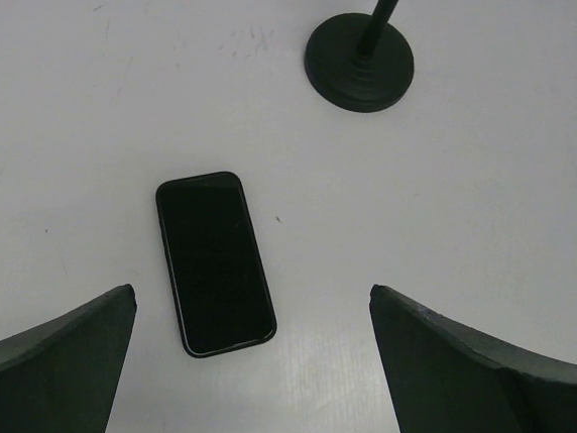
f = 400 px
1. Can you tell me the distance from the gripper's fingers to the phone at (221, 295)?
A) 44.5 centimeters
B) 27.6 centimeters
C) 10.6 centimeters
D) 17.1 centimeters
D
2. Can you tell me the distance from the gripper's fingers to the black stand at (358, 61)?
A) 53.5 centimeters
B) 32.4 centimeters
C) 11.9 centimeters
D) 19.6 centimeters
B
